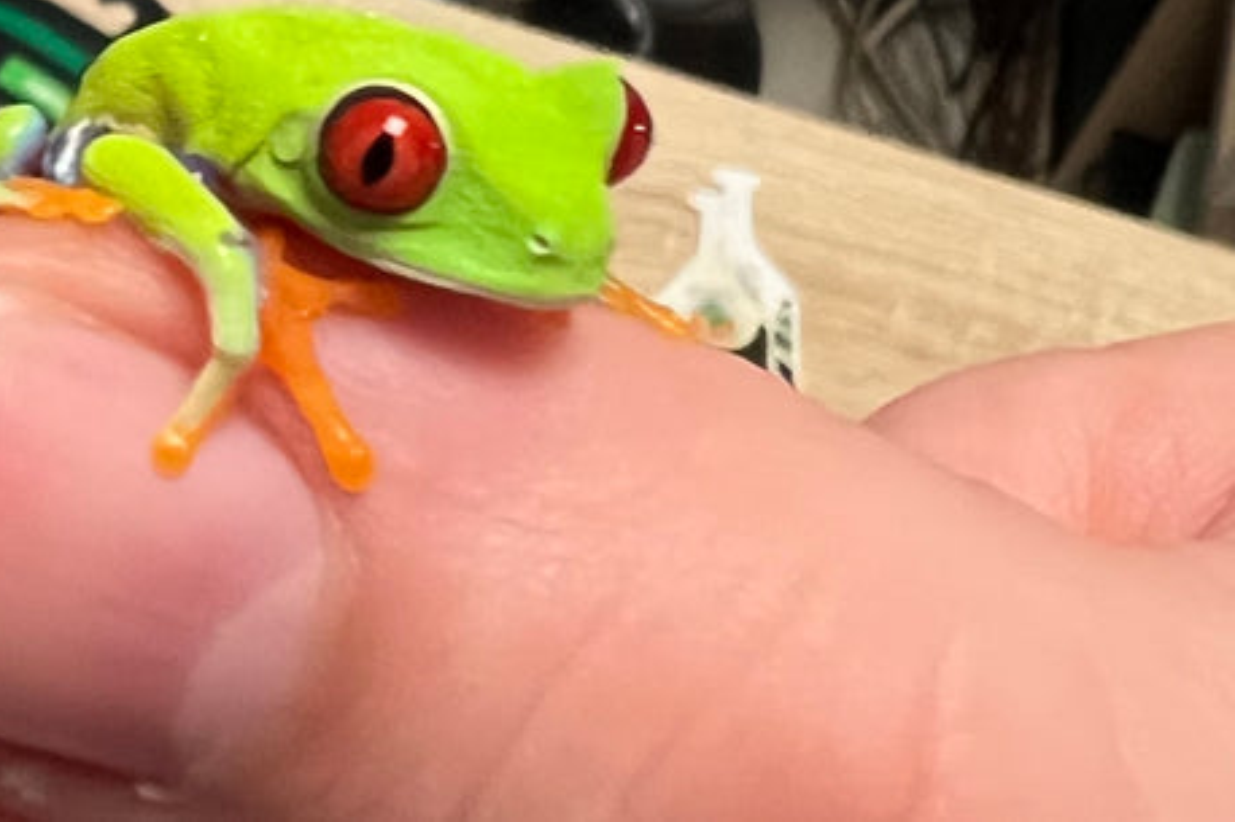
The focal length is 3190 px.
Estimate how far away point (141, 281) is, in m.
0.219
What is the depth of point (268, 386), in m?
0.220
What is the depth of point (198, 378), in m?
0.214
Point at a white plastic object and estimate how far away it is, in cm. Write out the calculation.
Location: (737, 278)
Edge pixels: (713, 173), (794, 384)
Size in the image = √((794 − 713)² + (384 − 173)²) = 226 px
Real size ≈ 2.5 cm
Depth = focal length × real size ÷ size in the image = 3190 × 2.5 ÷ 226 = 35.3 cm
